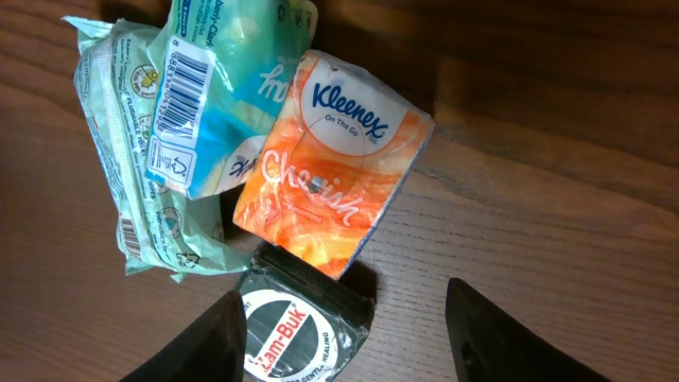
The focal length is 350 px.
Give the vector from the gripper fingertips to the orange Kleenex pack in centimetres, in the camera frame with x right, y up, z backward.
0.5, 5.4, -2.6

